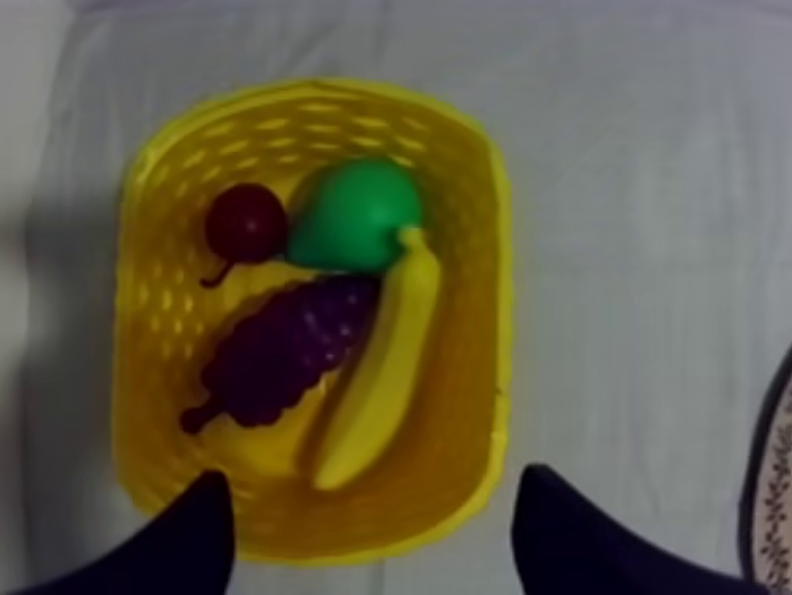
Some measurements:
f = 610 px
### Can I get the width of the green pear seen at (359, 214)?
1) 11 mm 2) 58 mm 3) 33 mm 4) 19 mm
2

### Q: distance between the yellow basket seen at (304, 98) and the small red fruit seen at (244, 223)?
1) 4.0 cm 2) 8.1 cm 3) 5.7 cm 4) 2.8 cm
2

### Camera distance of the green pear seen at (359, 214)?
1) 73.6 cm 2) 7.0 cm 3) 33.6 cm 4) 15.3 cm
3

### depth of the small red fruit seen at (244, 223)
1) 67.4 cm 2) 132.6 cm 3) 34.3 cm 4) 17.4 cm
3

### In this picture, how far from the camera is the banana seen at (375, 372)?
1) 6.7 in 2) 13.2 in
2

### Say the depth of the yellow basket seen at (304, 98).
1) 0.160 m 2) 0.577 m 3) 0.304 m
3

